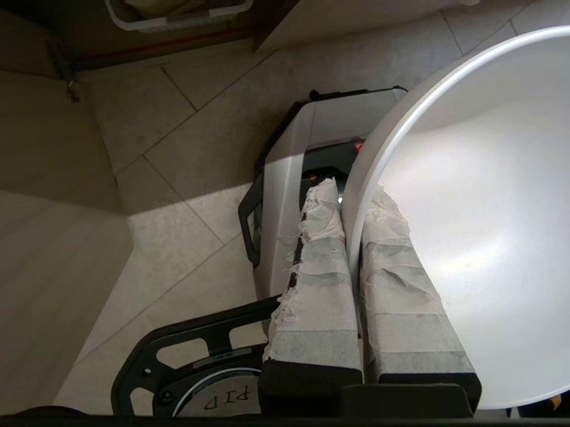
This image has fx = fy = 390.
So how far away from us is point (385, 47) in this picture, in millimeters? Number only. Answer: 1040
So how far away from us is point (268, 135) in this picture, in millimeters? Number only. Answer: 1037
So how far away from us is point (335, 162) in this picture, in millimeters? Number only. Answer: 842
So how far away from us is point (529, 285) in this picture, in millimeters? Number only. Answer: 140
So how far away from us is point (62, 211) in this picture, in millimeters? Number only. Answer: 645
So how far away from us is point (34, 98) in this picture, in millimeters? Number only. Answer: 640
